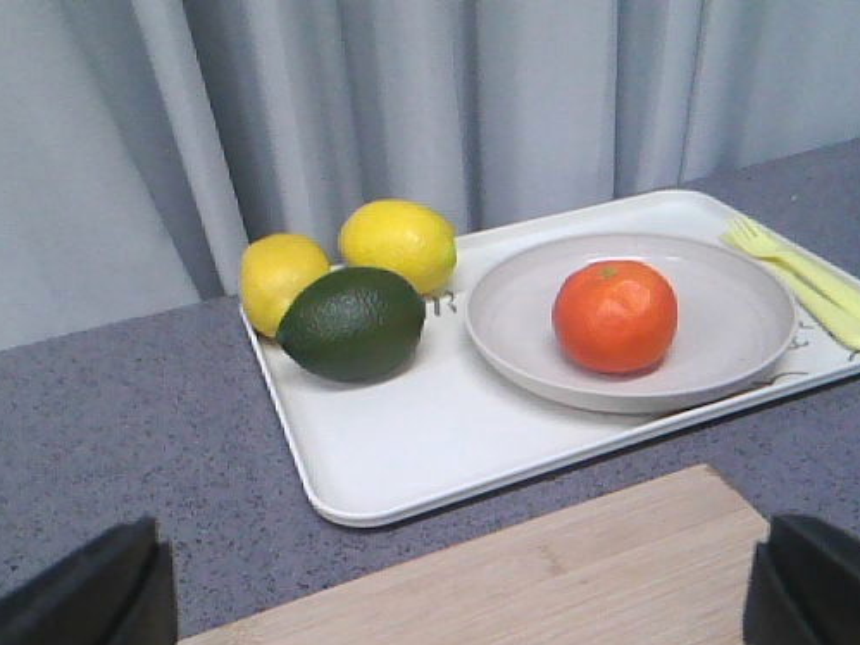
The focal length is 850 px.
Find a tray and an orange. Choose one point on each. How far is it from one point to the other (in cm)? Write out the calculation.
Tray: at (430, 438), depth ≈ 45.8 cm
Orange: at (614, 314), depth ≈ 45.7 cm
Difference across the image ≈ 12.0 cm
Depth difference = 45.8 - 45.7 = 0.1 cm
Distance = √(difference across the image² + depth difference²) = √(12.0² + 0.1²) = 12.0 cm
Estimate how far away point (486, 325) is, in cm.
54.0
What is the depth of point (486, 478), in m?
0.412
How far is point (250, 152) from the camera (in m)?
0.602
